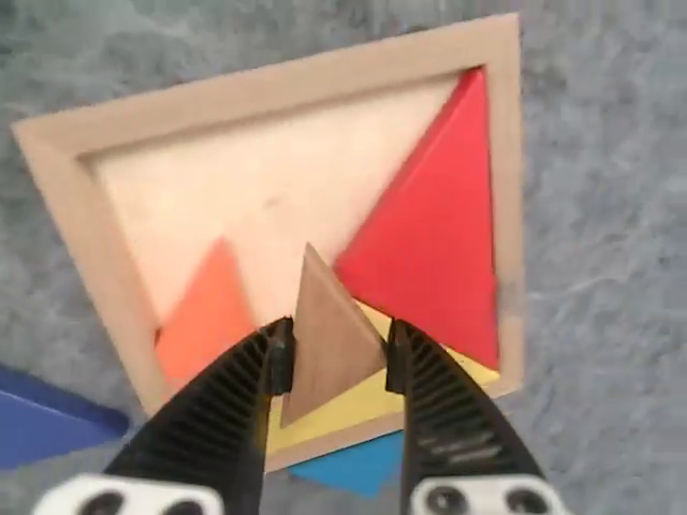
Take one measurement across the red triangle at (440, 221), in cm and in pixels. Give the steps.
Actual size ≈ 3.9 cm
Endpoints: (361, 225), (492, 219)
Size in pixels = √((492 - 361)² + (225 - 219)²) = 131 px
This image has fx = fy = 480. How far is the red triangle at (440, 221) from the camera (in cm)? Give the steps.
Depth = focal length · actual size / size in pixels = 480 · 3.9 / 131 = 14.3 cm
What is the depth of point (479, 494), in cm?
7.5
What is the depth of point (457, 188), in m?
0.135
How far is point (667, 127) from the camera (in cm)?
15.7
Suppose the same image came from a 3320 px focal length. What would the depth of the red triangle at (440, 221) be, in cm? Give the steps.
Depth = focal length · actual size / size in pixels = 3320 · 3.9 / 131 = 98.8 cm
